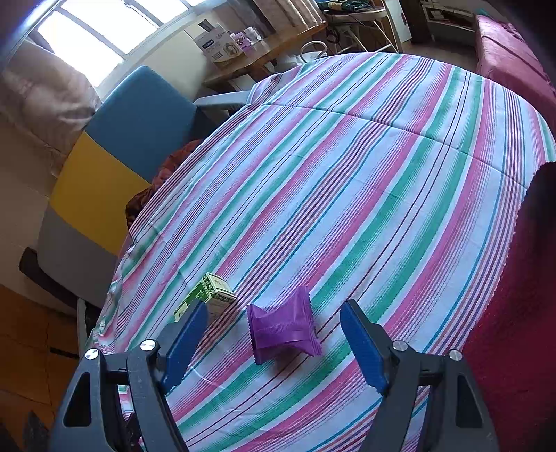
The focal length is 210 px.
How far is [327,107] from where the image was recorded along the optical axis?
278 millimetres

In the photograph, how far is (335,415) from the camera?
122 millimetres

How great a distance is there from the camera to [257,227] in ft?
0.818

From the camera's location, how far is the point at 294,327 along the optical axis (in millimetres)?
149

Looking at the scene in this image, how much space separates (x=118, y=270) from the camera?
0.408 metres

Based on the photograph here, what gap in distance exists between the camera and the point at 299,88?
0.347 metres

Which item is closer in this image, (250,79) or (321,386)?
(321,386)

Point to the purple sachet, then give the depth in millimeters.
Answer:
(283,325), 152 millimeters

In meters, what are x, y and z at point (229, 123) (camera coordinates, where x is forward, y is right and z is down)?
(0.415, -0.096, -0.264)

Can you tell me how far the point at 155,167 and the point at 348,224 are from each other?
848 mm

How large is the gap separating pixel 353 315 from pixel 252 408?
0.149m

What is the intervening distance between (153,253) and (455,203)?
44.9 cm

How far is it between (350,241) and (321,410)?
15.0 centimetres

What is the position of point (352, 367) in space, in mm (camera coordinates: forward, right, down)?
(136, 61, 96)

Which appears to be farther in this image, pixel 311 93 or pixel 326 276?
pixel 311 93

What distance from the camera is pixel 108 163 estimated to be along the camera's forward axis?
0.638 metres

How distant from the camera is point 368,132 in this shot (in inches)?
8.63

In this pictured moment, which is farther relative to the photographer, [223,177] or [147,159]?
[147,159]

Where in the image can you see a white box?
(223,44)

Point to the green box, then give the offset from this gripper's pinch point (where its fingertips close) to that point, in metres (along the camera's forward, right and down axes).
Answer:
[208,296], offset (0.077, -0.067, 0.017)
